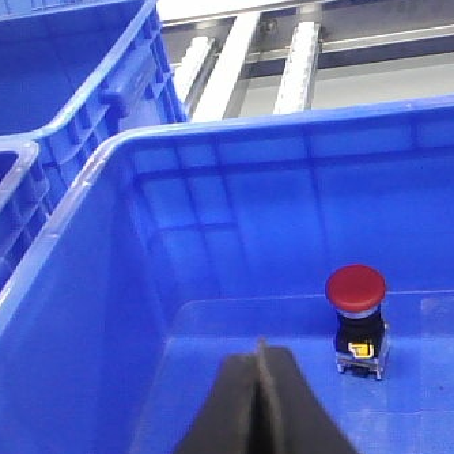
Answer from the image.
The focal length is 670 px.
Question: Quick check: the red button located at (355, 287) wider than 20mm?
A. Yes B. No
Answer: A.

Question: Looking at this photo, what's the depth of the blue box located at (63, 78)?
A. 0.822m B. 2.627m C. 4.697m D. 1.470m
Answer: A.

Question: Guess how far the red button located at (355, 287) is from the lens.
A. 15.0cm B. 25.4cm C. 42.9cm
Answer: C.

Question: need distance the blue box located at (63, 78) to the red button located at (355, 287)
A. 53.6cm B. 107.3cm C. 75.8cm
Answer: A.

